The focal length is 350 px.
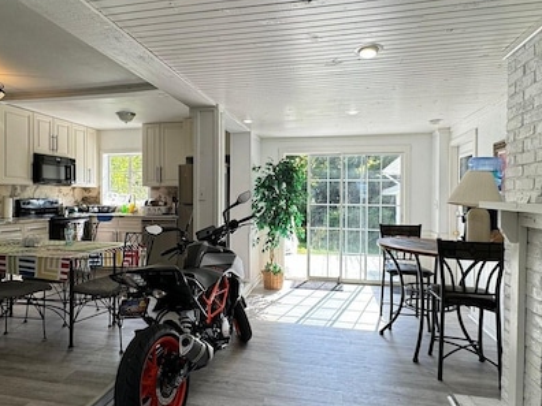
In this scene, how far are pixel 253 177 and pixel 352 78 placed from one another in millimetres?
2695

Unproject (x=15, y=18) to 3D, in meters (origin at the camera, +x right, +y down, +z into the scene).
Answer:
(-1.70, -1.23, 2.24)

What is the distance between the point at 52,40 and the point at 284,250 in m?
3.94

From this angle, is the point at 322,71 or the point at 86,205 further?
the point at 86,205

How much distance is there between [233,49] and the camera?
223cm

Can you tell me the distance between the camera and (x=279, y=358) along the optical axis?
8.95 feet

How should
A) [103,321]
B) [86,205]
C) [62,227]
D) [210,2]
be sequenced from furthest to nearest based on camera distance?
[86,205], [62,227], [103,321], [210,2]

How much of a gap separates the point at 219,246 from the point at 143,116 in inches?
127

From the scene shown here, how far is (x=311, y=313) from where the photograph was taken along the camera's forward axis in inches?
151

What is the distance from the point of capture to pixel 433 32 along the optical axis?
2010 millimetres

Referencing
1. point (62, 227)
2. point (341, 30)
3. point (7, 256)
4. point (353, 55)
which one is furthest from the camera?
point (62, 227)

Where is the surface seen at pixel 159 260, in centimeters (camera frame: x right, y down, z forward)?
(-164, 83, 508)

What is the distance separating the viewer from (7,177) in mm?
4425

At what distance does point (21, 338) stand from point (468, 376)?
357 cm

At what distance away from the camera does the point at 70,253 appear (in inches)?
111

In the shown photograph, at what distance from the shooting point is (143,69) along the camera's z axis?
250 cm

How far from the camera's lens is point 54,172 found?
5.01 metres

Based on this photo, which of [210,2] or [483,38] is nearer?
[210,2]

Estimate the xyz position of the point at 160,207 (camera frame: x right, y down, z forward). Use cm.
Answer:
(-180, 6, 563)

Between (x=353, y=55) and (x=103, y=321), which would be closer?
(x=353, y=55)

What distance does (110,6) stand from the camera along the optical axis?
66.4 inches

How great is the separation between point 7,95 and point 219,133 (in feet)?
9.22

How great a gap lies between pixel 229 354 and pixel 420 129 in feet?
12.7
